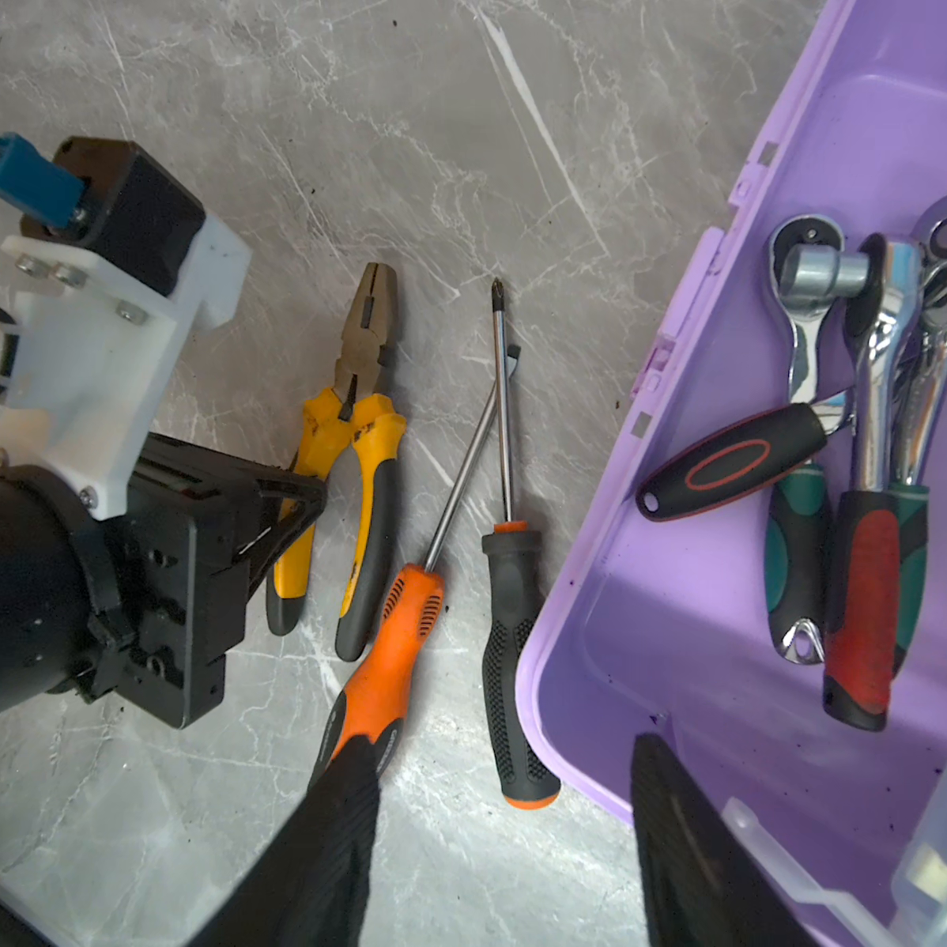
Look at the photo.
Moving straight along its axis, the tool tip reaches the level of the orange screwdriver seen at x=395, y=655 after 0.10 m.
